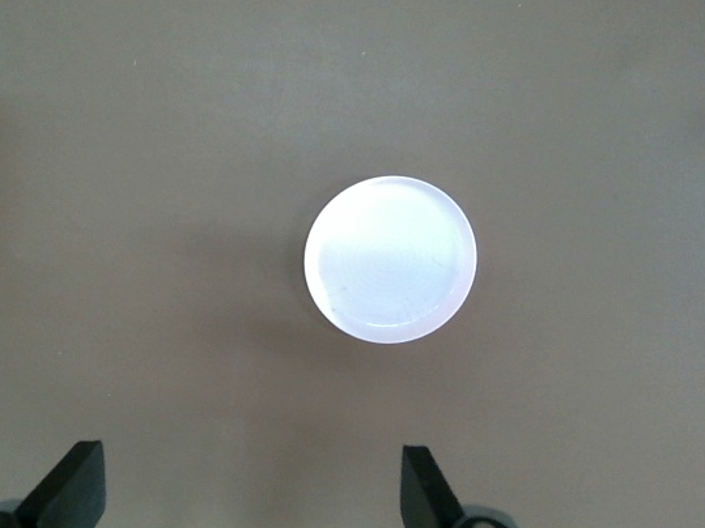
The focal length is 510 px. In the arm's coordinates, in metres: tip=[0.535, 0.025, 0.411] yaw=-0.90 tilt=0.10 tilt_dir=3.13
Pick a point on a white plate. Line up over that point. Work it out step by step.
White plate: at (390, 247)
Going straight down, the gripper lands at: (301, 253)
Error right in the picture ≈ 0.098 m
Error up in the picture ≈ 0.008 m
Picture right, in the arm's axes = (cos(yaw), sin(yaw)) = (cos(-0.90), sin(-0.90)) = (0.622, -0.783)
Picture up, in the arm's axes = (-sin(yaw), cos(yaw)) = (0.783, 0.622)
Move = error right × picture right + error up × picture up = 0.098 × (0.622, -0.783) + 0.008 × (0.783, 0.622) = (0.067, -0.072) m
Goal = tip + move = (0.535, 0.025) + (0.067, -0.072) = (0.602, -0.047) m
Distance to move = √(0.067² + (-0.072)²) = 0.098 m
Lined up before the move (within 0.02 m)? 0.098 ≥ 0.02, so no
